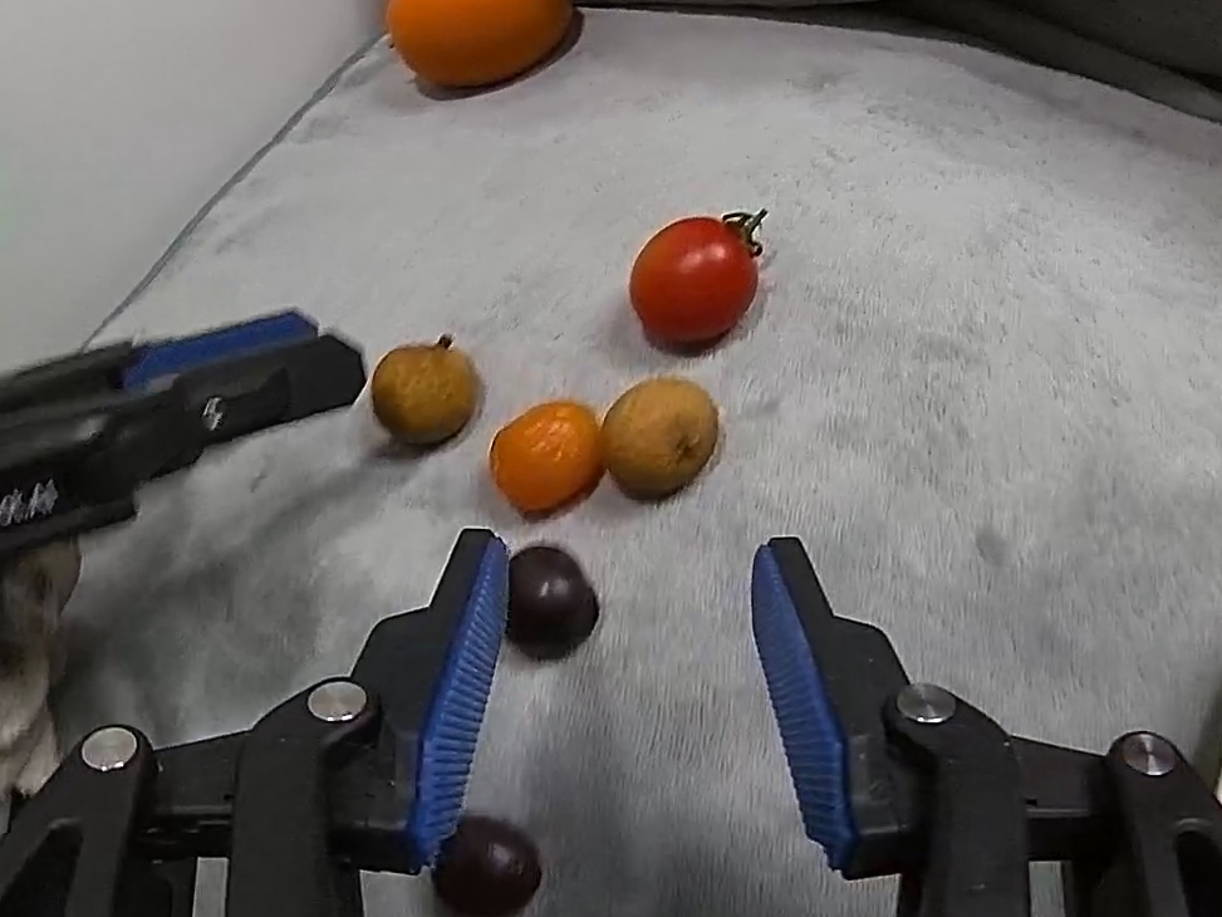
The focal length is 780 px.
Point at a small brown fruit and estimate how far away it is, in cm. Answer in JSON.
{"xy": [659, 431], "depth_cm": 16.9}
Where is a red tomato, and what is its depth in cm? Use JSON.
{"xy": [693, 278], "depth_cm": 18.8}
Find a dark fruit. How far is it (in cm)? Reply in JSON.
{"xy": [485, 873], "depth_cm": 12.2}
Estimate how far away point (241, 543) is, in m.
0.203
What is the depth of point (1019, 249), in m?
0.187
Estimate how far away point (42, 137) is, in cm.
25.3
